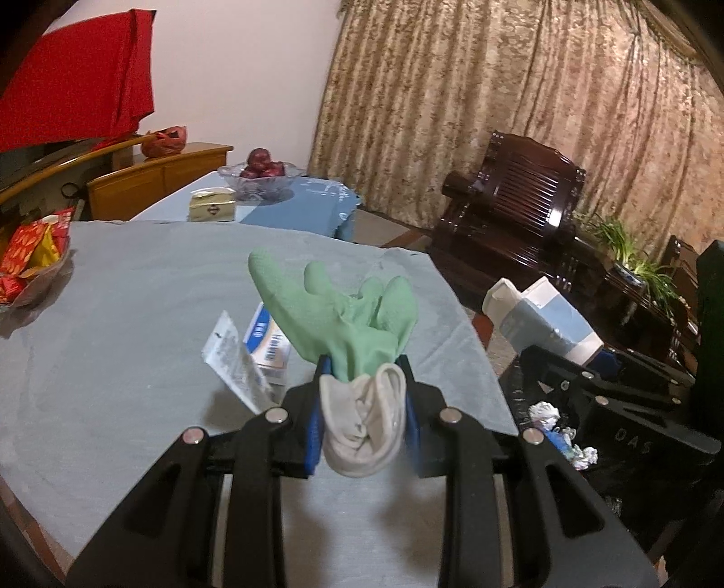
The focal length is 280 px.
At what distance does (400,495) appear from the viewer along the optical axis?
0.685 ft

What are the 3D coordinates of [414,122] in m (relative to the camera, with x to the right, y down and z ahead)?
(0.399, -1.394, 1.876)

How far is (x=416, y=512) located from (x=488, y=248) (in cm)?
125.9

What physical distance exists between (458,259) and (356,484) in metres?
1.28

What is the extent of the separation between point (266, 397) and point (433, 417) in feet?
0.65

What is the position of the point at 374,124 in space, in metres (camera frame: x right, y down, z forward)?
(0.090, -1.445, 2.006)

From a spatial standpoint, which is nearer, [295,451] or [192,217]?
[295,451]

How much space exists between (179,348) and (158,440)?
0.13 meters

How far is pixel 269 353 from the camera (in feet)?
0.92

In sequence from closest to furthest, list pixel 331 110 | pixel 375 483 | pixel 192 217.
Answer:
pixel 375 483 < pixel 192 217 < pixel 331 110

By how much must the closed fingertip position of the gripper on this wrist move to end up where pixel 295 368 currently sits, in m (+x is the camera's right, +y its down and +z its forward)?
(-0.080, 0.048, 0.181)

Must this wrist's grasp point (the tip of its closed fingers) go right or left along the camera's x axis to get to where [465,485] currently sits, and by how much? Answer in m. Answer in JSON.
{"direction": "right", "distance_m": 0.024}

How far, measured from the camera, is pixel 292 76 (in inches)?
66.42

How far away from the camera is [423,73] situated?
5.339 ft

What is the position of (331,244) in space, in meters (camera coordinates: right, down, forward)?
(-0.069, -0.111, 0.575)

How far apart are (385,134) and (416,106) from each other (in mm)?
366

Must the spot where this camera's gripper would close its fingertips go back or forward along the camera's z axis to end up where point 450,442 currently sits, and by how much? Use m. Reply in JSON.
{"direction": "back", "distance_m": 0.061}

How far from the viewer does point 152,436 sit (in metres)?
0.19

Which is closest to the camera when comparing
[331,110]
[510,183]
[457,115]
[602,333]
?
[602,333]

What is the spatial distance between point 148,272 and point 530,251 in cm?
168.2

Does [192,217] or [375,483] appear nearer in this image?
[375,483]

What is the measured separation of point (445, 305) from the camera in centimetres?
44.9

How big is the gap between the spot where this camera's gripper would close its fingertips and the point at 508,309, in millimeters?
96

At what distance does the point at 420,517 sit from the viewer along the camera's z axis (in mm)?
191

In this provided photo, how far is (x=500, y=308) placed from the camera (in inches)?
6.26

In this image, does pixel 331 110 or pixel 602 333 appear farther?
pixel 331 110

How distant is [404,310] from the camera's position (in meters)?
0.14
